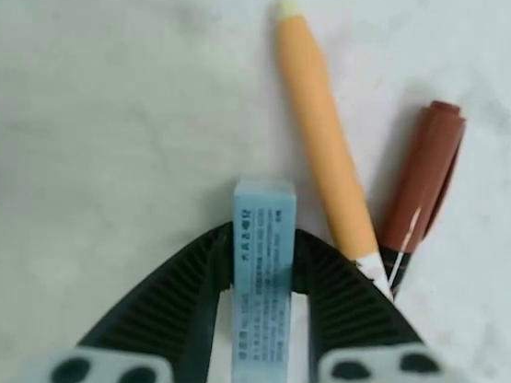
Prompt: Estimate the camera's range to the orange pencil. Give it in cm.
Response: 12.4

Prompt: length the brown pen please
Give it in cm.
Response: 5.7

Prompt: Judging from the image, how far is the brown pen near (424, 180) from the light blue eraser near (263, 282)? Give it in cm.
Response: 5.8

